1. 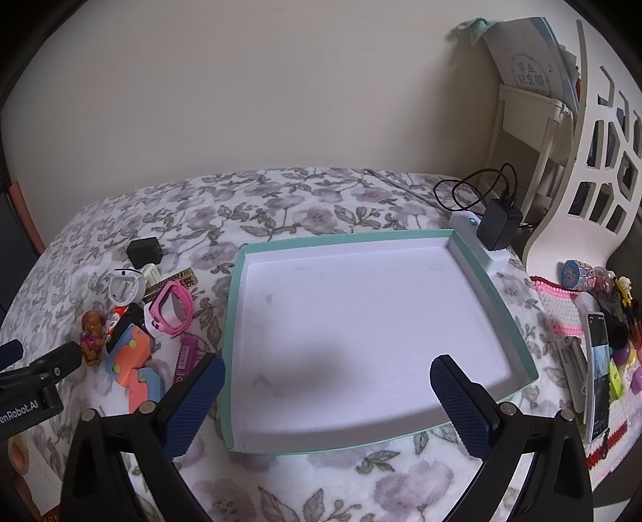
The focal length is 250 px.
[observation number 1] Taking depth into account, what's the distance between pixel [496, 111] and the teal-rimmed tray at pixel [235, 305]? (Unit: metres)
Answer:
0.691 m
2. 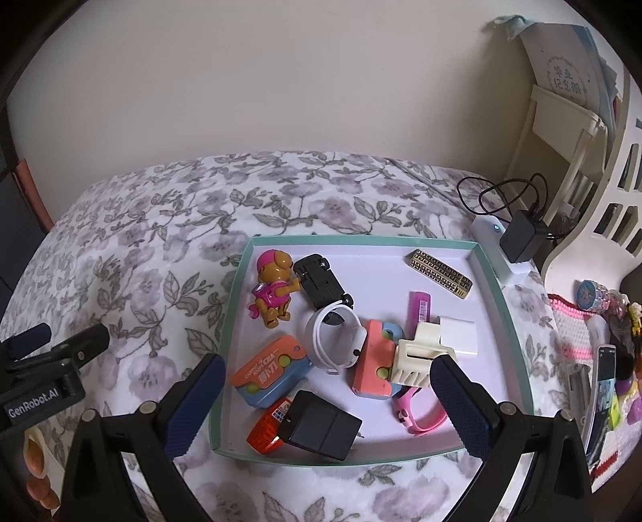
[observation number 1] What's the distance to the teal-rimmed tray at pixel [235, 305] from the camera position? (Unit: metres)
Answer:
0.247 m
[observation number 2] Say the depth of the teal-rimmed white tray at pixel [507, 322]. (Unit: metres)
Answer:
0.217 m
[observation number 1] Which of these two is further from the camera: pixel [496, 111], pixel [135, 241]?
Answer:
Pixel [496, 111]
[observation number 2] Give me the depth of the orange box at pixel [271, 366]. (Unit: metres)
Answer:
0.197 m
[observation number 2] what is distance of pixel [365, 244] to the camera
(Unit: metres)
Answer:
0.288 m
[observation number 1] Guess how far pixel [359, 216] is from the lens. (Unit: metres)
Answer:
0.379 m
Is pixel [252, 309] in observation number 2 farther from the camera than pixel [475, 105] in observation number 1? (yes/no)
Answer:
No
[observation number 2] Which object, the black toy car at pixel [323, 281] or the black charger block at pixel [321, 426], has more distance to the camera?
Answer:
The black toy car
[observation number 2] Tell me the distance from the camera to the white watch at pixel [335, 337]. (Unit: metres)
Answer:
0.236 m
